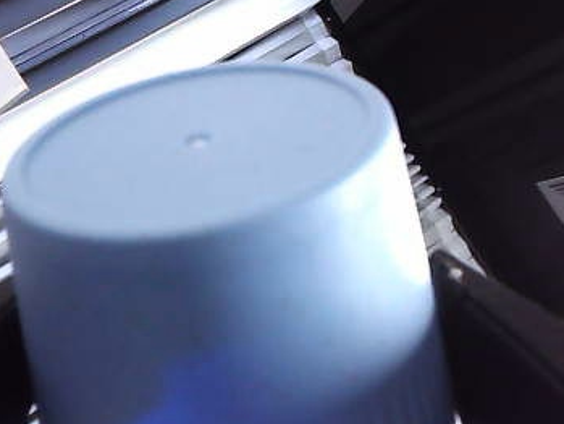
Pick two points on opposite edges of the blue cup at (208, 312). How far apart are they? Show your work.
Actual size: about 6.0 cm
Edges: (27, 345), (431, 273)
Apparent size = sqrt((431 - 27)^2 + (345 - 273)^2) = 410 px
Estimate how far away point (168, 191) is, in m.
0.095
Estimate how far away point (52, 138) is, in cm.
10.9
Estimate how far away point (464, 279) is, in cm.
11.8
